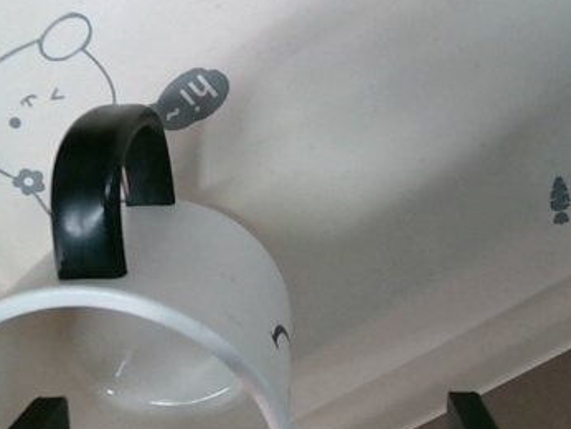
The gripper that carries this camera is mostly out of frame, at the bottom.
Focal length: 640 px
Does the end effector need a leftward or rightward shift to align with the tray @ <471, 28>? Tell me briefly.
Going by the photo, right.

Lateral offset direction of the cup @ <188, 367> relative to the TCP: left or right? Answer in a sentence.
Pretty sure it's left.

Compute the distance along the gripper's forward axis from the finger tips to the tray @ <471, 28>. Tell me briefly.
Estimated 0.052 m.

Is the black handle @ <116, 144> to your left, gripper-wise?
Yes.

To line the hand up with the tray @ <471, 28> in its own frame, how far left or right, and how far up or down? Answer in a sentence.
It's 0.065 m right and 0.103 m up in the gripper's frame.

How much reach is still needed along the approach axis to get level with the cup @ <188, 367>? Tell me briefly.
0.069 m.

